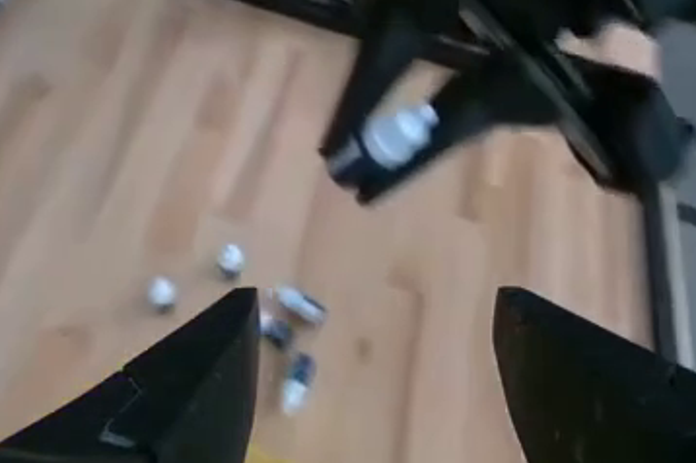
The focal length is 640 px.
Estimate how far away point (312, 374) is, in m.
0.519
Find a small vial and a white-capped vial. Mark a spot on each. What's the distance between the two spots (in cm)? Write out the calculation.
Small vial: at (292, 395), depth ≈ 49.9 cm
White-capped vial: at (232, 255), depth ≈ 52.5 cm
Gap across the image ≈ 12.0 cm
Depth gap = 52.5 − 49.9 = 2.6 cm
Total distance = √(gap across the image² + depth gap²) = √(12.0² + 2.6²) = 12.3 cm
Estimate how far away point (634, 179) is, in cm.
24.5
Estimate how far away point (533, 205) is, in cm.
67.2
